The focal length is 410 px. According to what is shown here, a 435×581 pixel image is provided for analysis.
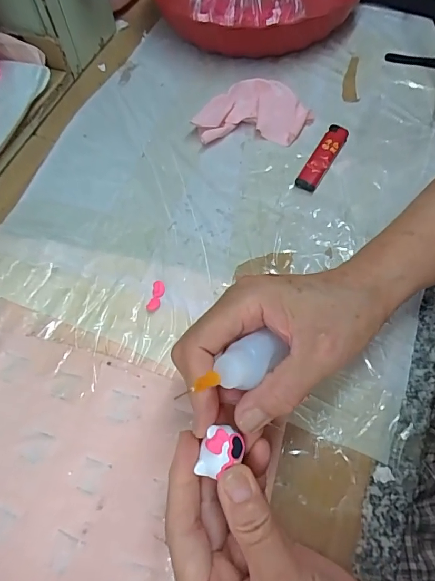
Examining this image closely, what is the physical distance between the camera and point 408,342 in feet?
0.946

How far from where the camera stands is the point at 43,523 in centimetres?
24.2

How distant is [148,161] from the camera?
1.261ft

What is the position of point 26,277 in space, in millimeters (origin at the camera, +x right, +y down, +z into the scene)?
(-152, -11, 322)

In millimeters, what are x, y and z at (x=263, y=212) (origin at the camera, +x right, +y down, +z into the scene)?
(39, -66, 344)

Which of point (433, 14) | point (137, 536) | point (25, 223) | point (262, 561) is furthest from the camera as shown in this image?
point (433, 14)

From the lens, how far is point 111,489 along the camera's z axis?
0.248 m

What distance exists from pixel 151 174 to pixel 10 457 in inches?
9.99

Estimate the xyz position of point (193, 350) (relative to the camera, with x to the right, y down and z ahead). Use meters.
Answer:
(-0.012, 0.030, 0.201)

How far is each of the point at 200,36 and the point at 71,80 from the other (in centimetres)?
14.7

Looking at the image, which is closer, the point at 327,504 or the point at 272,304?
the point at 272,304

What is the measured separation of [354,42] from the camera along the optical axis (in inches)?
17.98

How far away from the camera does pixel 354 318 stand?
20.9cm

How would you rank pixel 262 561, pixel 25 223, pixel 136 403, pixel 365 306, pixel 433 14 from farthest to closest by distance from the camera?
pixel 433 14, pixel 25 223, pixel 136 403, pixel 365 306, pixel 262 561

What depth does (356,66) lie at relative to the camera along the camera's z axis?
43.4 centimetres

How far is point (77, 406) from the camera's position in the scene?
0.275 metres

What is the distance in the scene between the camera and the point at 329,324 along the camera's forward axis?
20.5 centimetres

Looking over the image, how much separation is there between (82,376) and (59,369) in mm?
19

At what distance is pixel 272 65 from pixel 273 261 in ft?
0.824

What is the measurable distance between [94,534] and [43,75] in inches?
15.66

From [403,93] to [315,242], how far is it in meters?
0.214

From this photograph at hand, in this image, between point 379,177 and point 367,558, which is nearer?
point 367,558
